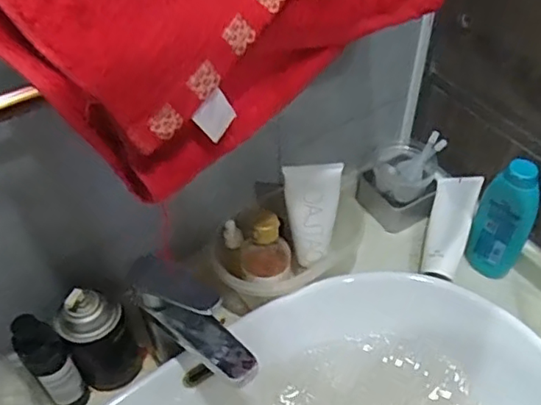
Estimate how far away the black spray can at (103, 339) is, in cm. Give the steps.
Edge pixels: (72, 289), (127, 384)
Actual size ≈ 11.0 cm
Size in pixels = sqrt((127 - 72)^2 + (384 - 289)^2) = 110 px
Focal length ≈ 580 px
Distance = focal length * actual size / size in pixels = 580 * 11.0 / 110 = 58.0 cm
